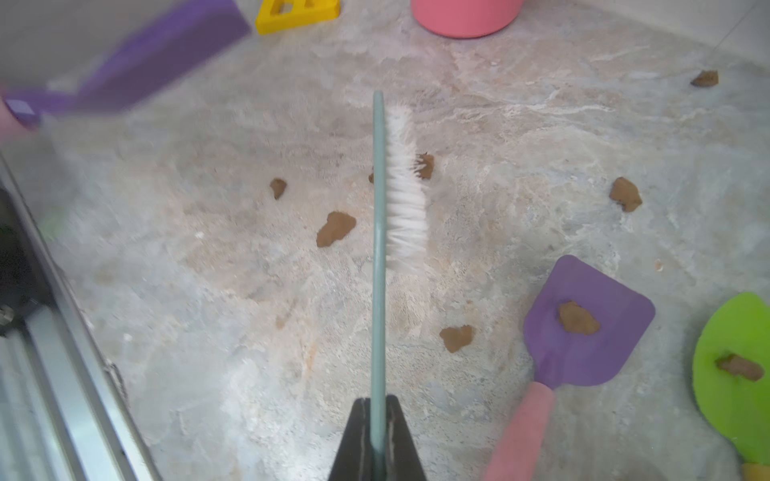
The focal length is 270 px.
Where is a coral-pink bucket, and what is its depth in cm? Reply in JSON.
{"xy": [458, 19], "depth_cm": 35.6}
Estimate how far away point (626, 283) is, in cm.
23.8
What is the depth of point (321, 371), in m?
0.230
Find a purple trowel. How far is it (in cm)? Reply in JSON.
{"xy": [578, 359], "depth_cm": 20.9}
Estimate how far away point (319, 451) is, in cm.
20.8
